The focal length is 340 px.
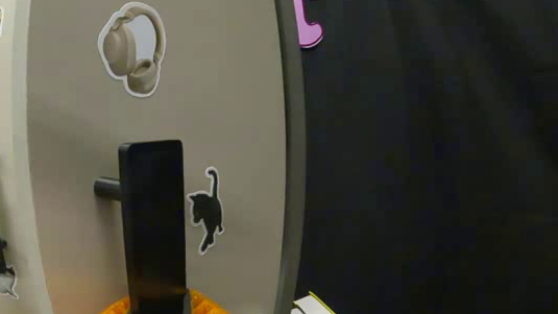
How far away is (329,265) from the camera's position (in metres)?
0.702

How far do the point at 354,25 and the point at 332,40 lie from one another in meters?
0.083

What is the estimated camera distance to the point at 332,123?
0.677 metres

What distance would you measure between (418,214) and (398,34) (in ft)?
1.558

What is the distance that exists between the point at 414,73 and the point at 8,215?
0.813m

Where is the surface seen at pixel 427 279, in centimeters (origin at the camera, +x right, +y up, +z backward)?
(40.3, -33.6, -74.0)

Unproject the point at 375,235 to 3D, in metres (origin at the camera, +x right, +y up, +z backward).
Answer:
(0.238, -0.201, -0.747)

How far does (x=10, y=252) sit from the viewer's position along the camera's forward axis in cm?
17.0

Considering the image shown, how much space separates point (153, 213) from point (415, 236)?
0.784 metres

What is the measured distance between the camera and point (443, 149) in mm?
712

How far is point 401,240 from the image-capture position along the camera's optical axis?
78.1 cm

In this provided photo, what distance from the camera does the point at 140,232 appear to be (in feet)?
0.348

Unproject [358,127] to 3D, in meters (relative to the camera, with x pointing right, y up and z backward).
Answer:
(0.173, 0.067, -0.703)

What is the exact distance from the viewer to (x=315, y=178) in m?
0.668

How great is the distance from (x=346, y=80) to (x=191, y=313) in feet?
2.128

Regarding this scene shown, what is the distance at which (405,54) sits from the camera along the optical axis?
2.436 ft

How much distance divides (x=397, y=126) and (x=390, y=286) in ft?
1.459

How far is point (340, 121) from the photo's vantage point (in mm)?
685
